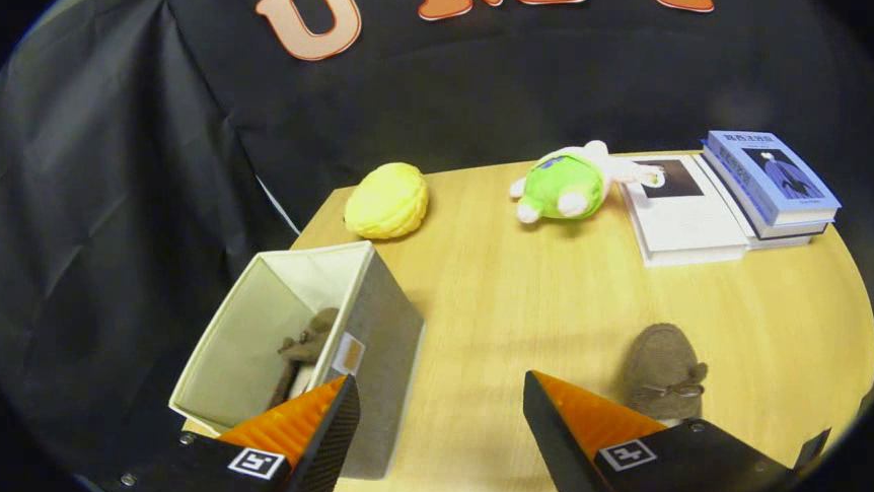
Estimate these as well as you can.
(1) Comparing closeness to the camera, which of these claims is a mistake: the green plush toy is nearer or the brown fuzzy shoe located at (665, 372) is nearer?
a: the brown fuzzy shoe is nearer b: the green plush toy is nearer
Solution: b
(2) Does `assert z(the brown fuzzy shoe) <= z(the green plush toy)` pass, with z the distance along the camera's optical axis?
a: no b: yes
Solution: b
(3) Would denying that the yellow plush bun is to the right of the green plush toy be a mistake?
a: yes b: no
Solution: b
(4) Of the brown fuzzy shoe or the yellow plush bun, which would a left-moving sweep hit last?
a: the brown fuzzy shoe b: the yellow plush bun
Solution: b
(5) Which vertical edge of the picture, left or right, is nearest to the brown fuzzy shoe?
a: left b: right
Solution: b
